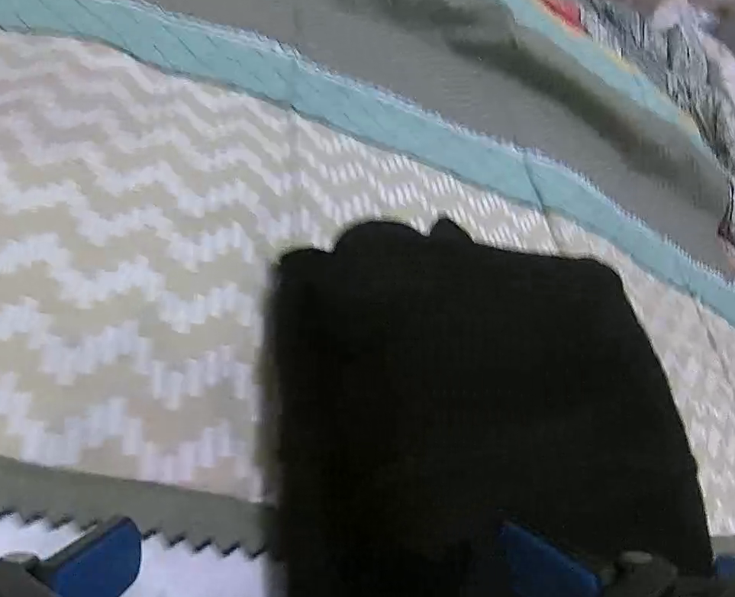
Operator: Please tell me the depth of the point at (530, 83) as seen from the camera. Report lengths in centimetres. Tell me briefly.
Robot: Around 65.3 centimeters.
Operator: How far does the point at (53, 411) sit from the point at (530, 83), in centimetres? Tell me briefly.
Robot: I'd say 64.4 centimeters.
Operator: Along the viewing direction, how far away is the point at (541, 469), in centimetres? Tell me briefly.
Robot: About 19.7 centimeters.
